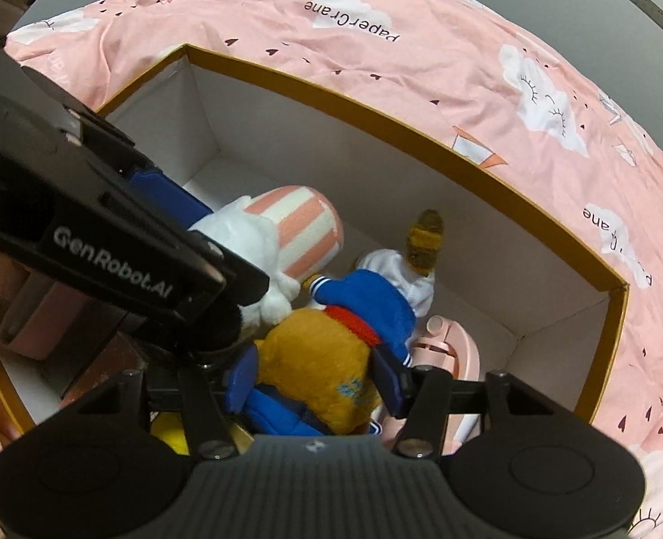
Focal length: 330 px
Between the surface at <354, 166> and the surface at <556, 233>, the one that lies farther from the camera is the surface at <354, 166>.
The distance from the camera to the surface at <357, 396> is 14.7 cm.
Comparing how far the surface at <424, 244> and the surface at <562, 48> are from the camera, the nearer is the surface at <424, 244>.
Checking the surface at <163, 10> against the surface at <365, 206>, the farther from the camera turns out to be the surface at <163, 10>.
The segment joining the surface at <163, 10> and the surface at <354, 166> has a length of 44.8 cm.
